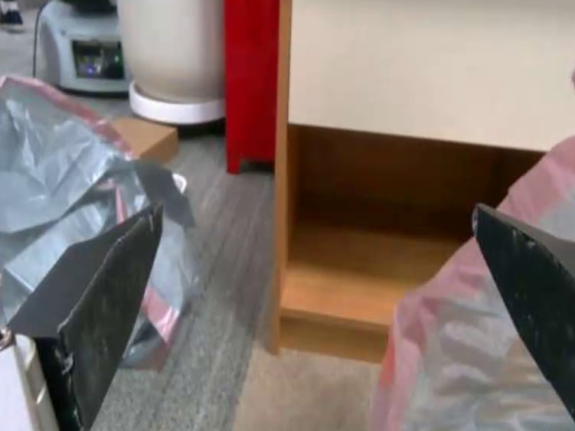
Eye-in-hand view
1. how far away is the spot at pixel (x=334, y=22) from the camera in this shot
Use millimetres. Roughly is fine. Tell me briefly.
387 mm, roughly.
2. Compute the depth of the spot at pixel (x=353, y=419) in camera coordinates. Use millimetres. Roughly is fine. Tell me briefly.
Depth: 495 mm.
3. Determine the distance from the spot at pixel (x=178, y=91) to the spot at pixel (x=353, y=419). Use millimetres. Roughly is fine. Tell me briefly.
809 mm or so.
4. Identify the one closer to the camera: the spot at pixel (x=238, y=44) or the spot at pixel (x=20, y=89). Answer in a sentence.
Pretty sure it's the spot at pixel (x=20, y=89).
5. What's the depth to the spot at pixel (x=178, y=91)? Use millimetres. Roughly is fine. Tell me briefly.
About 1033 mm.
